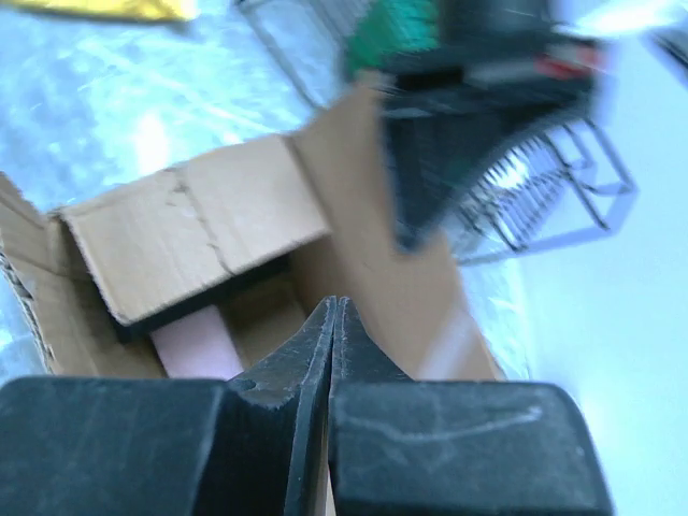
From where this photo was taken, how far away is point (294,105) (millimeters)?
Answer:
531 millimeters
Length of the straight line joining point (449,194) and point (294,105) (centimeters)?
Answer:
36.8 centimeters
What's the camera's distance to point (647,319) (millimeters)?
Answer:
529 millimeters
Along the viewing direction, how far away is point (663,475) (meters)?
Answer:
0.517 meters
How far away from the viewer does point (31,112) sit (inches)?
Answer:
15.1 inches
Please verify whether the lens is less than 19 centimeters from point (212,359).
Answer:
no
